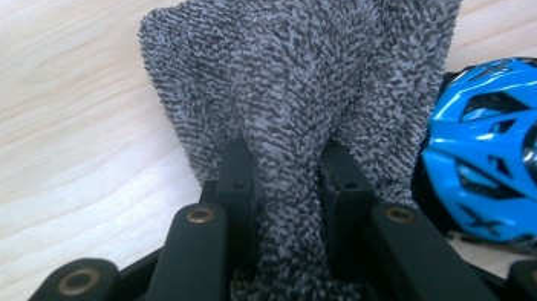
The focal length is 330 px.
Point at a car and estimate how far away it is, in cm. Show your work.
Location: (499, 148)
Edge pixels: (497, 60), (497, 242)
Apparent size = 242 - 60 = 182 px
Actual size ≈ 6.7 cm
Distance = focal length × actual size / apparent size = 330 × 6.7 / 182 = 12.1 cm
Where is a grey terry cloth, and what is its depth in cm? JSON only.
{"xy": [308, 74], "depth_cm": 8.8}
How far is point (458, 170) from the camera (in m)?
0.115
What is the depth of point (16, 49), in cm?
15.1
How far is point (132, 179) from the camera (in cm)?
13.6
